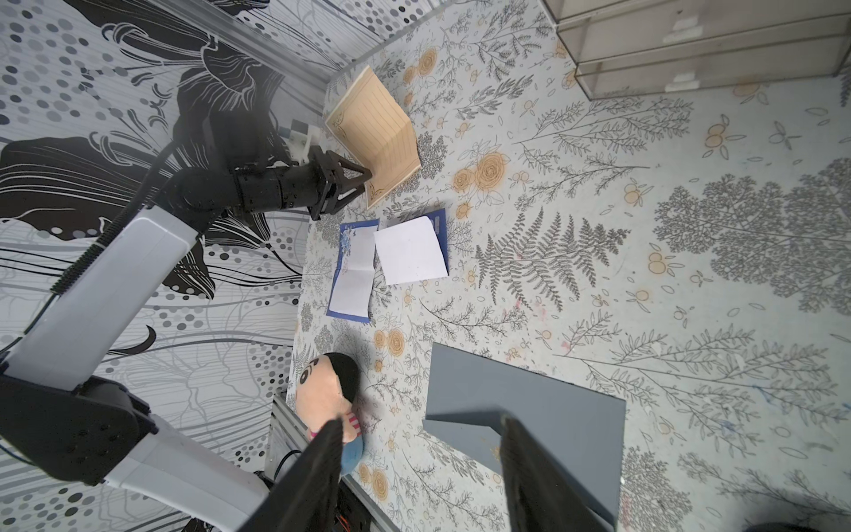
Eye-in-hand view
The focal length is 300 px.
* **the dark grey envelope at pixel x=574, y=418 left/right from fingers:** 14 cm right
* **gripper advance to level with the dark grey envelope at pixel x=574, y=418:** 13 cm
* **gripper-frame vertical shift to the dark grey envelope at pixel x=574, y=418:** 15 cm down
